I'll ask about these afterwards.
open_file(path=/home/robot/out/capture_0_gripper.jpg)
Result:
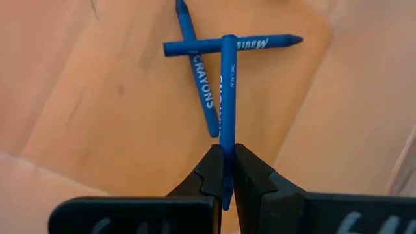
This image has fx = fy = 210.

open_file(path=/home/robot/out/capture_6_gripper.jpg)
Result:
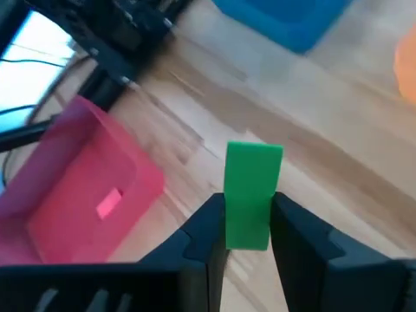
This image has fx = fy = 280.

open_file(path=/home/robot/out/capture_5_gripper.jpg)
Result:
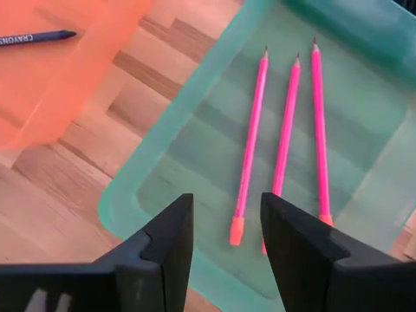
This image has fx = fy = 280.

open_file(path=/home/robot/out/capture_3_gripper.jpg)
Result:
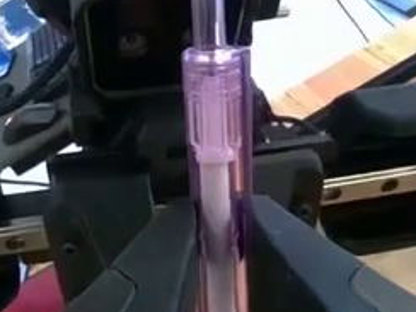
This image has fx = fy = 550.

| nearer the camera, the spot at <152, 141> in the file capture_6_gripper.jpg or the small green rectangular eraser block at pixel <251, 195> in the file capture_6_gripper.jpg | the small green rectangular eraser block at pixel <251, 195> in the file capture_6_gripper.jpg |
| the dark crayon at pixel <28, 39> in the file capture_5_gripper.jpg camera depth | 258 millimeters |
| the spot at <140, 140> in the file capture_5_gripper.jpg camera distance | 263 millimeters |
